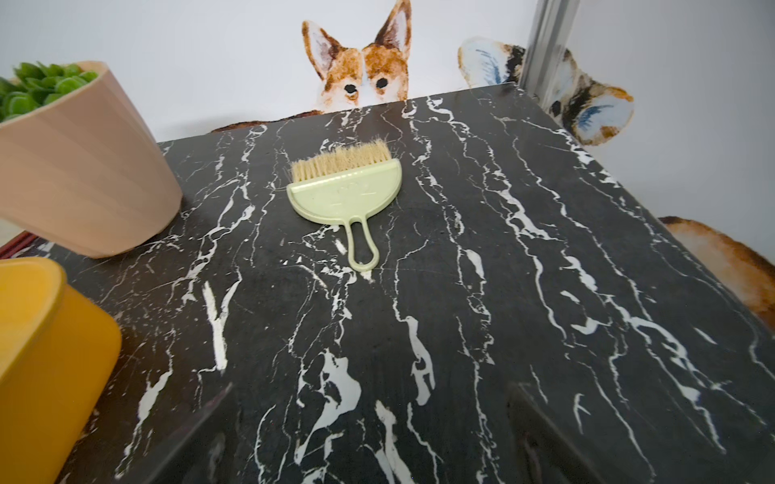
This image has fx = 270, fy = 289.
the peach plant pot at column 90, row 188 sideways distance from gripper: Left: 22 centimeters.
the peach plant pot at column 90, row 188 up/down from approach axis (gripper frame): Up: 3 centimeters.
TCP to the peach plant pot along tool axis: 14 centimeters.
